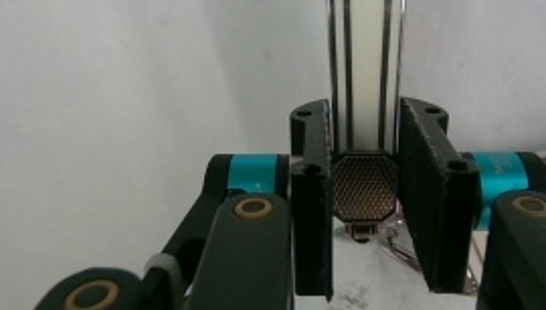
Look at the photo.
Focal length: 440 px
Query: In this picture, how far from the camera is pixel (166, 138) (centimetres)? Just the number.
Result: 14.6
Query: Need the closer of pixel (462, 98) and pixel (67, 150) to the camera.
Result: pixel (462, 98)
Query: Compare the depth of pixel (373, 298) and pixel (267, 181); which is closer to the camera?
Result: pixel (267, 181)
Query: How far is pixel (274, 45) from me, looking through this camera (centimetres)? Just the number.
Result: 13.6
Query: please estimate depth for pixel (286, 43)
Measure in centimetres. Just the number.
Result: 13.5
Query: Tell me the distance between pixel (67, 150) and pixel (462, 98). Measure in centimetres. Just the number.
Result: 12.8
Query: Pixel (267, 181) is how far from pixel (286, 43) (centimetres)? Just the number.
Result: 6.4
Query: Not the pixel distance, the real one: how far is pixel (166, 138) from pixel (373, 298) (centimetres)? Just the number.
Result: 8.2
